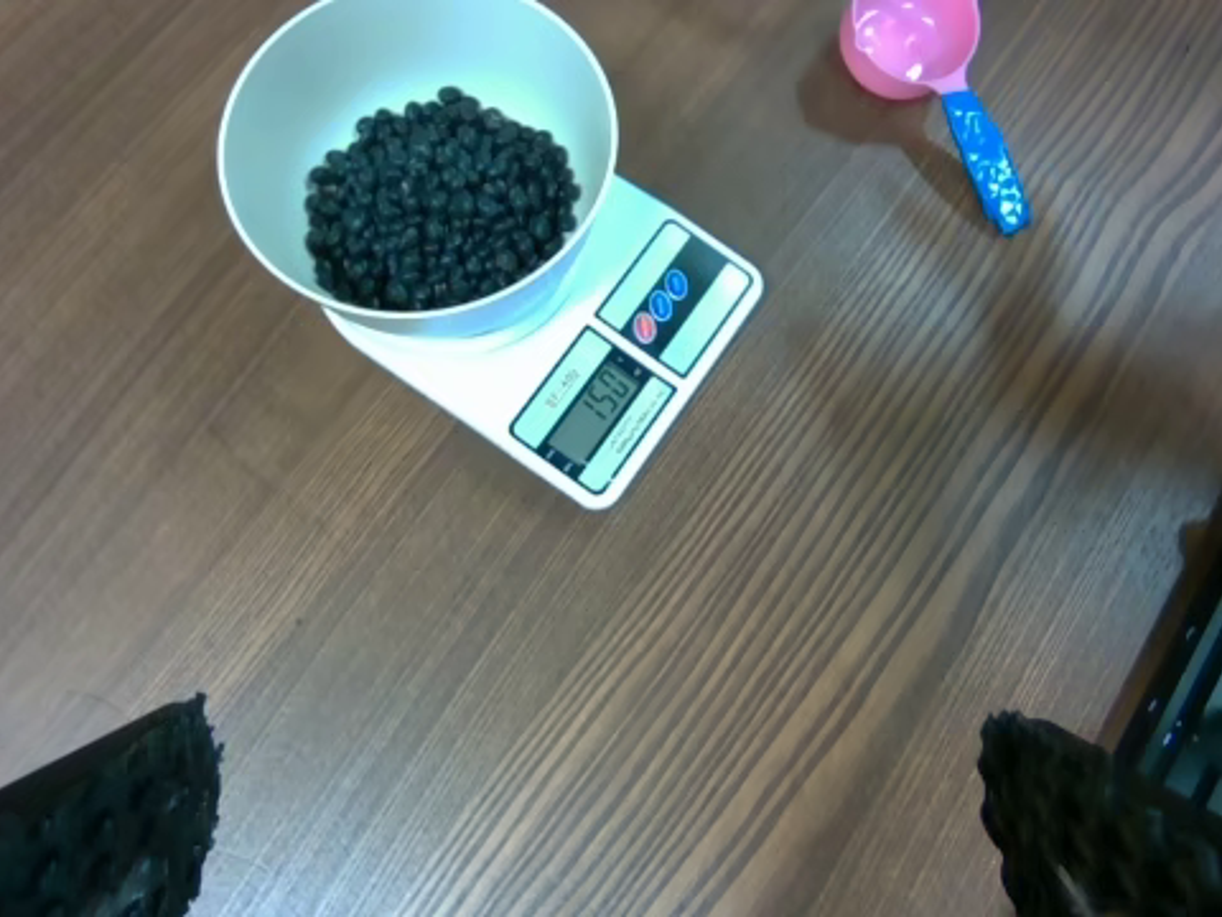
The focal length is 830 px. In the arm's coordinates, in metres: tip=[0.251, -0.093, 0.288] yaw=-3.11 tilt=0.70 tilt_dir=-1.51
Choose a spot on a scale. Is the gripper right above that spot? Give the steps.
Scale: at (574, 385)
Spot straight below the gripper: (630, 690)
Offset right in the image: about -0.027 m
Offset up in the image: about 0.144 m
Image right, in the arm's axes = (cos(yaw), sin(yaw)) = (cos(-3.11), sin(-3.11)) = (-1.000, -0.032)
Image up, in the arm's axes = (-sin(yaw), cos(yaw)) = (0.032, -1.000)
Move = offset right * image right + offset up * image up = -0.027 * (-1.000, -0.032) + 0.144 * (0.032, -1.000) = (0.032, -0.143) m
Target = tip + move = (0.251, -0.093) + (0.032, -0.143) = (0.283, -0.236) m
Length of the move = sqrt(0.032^2 + (-0.143)^2) = 0.147 m
Lined up (within 0.02 m)? 0.147 >= 0.02, so no
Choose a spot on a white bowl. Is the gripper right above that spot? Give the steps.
White bowl: at (365, 54)
Spot straight below the gripper: (630, 690)
Offset right in the image: about -0.126 m
Offset up in the image: about 0.289 m
Image right, in the arm's axes = (cos(yaw), sin(yaw)) = (cos(-3.11), sin(-3.11)) = (-1.000, -0.032)
Image up, in the arm's axes = (-sin(yaw), cos(yaw)) = (0.032, -1.000)
Move = offset right * image right + offset up * image up = -0.126 * (-1.000, -0.032) + 0.289 * (0.032, -1.000) = (0.135, -0.285) m
Target = tip + move = (0.251, -0.093) + (0.135, -0.285) = (0.386, -0.378) m
Length of the move = sqrt(0.135^2 + (-0.285)^2) = 0.315 m
Lined up (within 0.02 m)? 0.315 >= 0.02, so no
